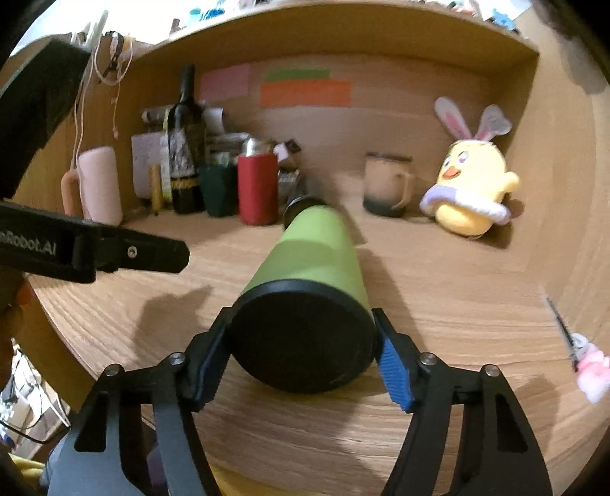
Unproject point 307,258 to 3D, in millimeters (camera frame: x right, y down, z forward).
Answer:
(3, 2, 108)

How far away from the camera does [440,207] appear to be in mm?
344

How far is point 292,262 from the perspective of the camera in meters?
0.104

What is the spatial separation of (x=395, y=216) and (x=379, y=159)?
4.40 inches

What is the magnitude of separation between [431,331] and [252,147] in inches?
12.29

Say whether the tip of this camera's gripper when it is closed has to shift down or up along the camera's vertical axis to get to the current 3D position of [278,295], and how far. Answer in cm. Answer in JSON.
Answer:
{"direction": "up", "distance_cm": 2.1}

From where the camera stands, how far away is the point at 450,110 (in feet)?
1.094

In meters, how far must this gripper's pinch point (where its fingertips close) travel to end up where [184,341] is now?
0.087

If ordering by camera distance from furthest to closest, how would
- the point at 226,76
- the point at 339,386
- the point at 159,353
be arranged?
1. the point at 226,76
2. the point at 159,353
3. the point at 339,386

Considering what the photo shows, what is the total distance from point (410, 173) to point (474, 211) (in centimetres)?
12.6

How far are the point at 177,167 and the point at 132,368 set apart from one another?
36.2 cm

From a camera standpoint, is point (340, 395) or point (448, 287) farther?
point (448, 287)

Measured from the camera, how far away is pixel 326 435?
0.091 meters

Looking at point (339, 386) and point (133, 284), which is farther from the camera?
point (133, 284)

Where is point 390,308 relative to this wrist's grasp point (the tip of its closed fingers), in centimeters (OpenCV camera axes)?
(7.5, 0.9, 5.5)

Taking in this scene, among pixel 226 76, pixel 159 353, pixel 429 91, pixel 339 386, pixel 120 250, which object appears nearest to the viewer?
pixel 120 250

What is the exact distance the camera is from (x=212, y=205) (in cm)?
37.8

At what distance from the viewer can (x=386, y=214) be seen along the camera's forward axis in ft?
1.354

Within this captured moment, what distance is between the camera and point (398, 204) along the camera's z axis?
0.383 meters

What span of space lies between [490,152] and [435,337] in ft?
1.099

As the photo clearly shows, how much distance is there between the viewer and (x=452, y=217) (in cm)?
32.4

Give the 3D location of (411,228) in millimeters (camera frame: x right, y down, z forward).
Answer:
(192, -44, 371)

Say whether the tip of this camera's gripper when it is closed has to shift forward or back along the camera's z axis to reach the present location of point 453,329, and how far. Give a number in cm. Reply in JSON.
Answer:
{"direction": "forward", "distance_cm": 2.7}

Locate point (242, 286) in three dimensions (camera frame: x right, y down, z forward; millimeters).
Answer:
(-53, 30, 209)

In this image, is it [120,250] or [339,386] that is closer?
[120,250]

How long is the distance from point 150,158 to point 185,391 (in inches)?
20.73

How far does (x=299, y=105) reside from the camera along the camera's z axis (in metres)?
0.446
